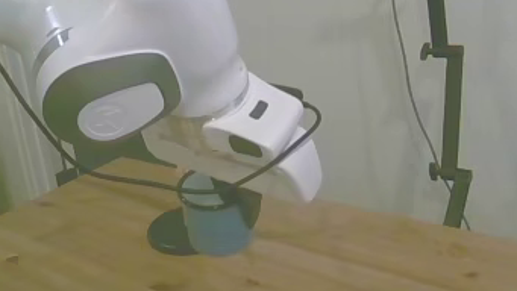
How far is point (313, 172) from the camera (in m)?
0.561
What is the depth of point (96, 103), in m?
0.460
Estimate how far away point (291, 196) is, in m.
0.574
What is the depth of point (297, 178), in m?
0.542
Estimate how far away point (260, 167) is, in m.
0.572
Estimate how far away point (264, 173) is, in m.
0.573
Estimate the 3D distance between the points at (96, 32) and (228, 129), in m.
0.144
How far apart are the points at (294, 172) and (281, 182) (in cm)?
3.5
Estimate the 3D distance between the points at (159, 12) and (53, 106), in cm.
11.0
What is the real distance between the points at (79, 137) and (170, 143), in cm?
17.0
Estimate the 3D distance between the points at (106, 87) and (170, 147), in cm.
19.9
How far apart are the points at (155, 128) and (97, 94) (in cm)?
18.0
